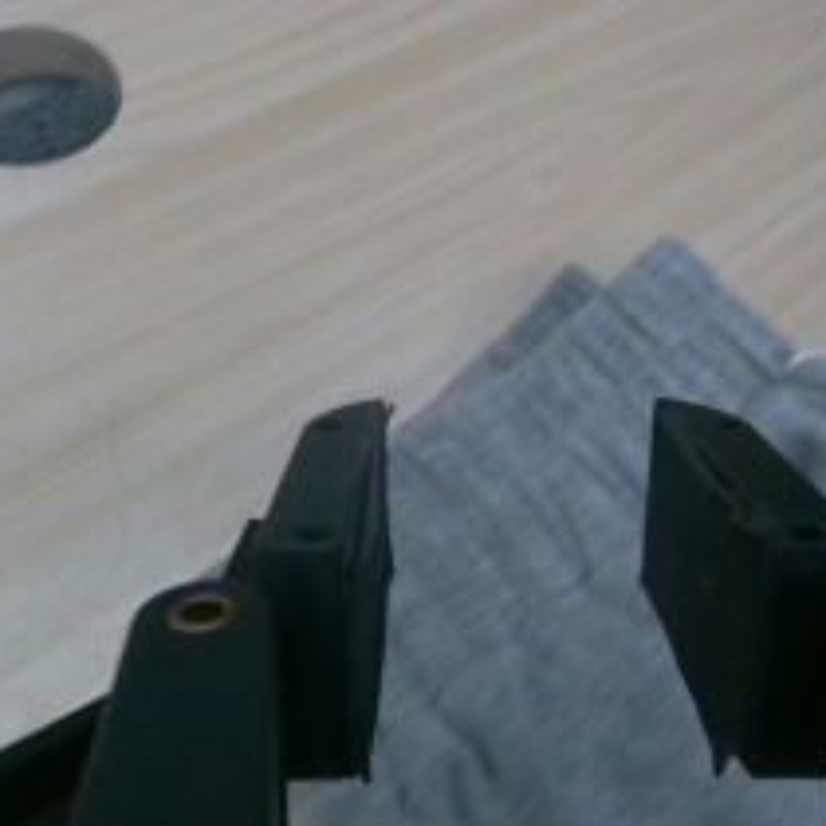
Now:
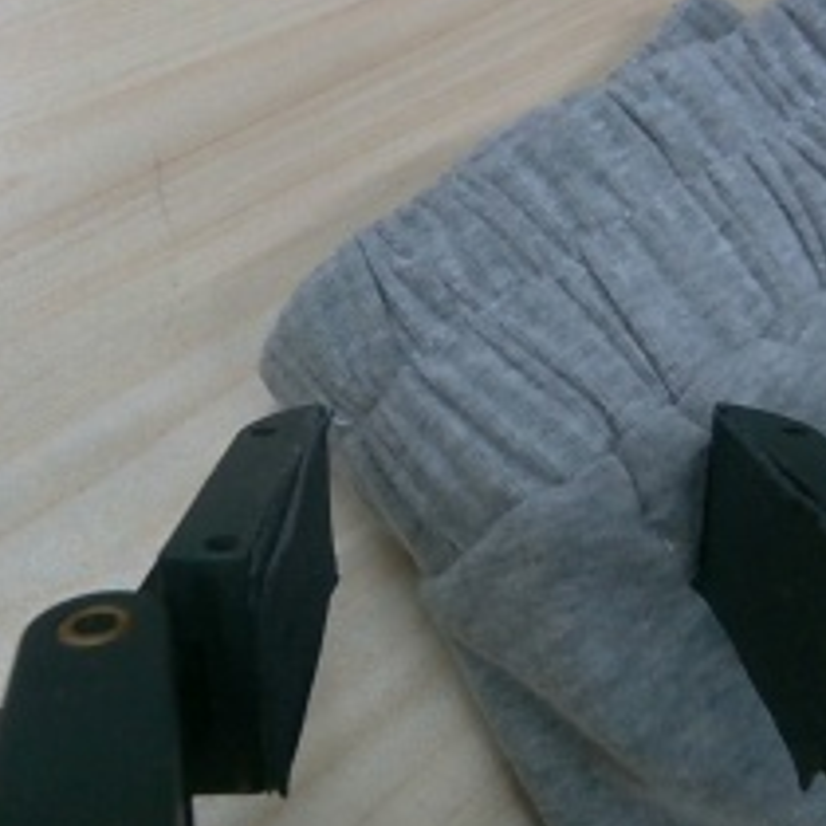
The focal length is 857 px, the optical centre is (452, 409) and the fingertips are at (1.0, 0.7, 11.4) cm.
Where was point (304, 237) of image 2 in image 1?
[240, 481]
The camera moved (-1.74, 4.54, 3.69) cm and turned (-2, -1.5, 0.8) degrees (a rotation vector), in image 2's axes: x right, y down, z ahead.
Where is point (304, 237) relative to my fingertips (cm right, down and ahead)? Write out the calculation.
In image 1: (240, 481)
Lens distortion: small
With the camera's turn undone = (240, 481) rotated by (2, 1.5, -0.8) degrees = (265, 453)
Shift in y = 453 − 237 = 216 px
Pixels from centre = 453 − 409 = 44 px
Depth = (focal length × move down − pixels from centre × move ahead) ÷ shift = (857 × 4.54 − 44 × 3.69) ÷ 216 = (3890.78 − 162.36) ÷ 216 = 3728.42 ÷ 216 = 17.3 cm
Right of the camera = (x − centre x) × depth ÷ focal length = (304 − 452) × 17.3 ÷ 857 = -3.0 cm
Down from the camera = (y − centre y) × depth ÷ focal length = (237 − 409) × 17.3 ÷ 857 = -3.5 cm
Offset = (right, down, depth) − fingertips = (-3.0, -3.5, 17.3) − (1.0, 0.7, 11.4) = (-4.0, -4.2, 5.9) cm
Between the fingers? no
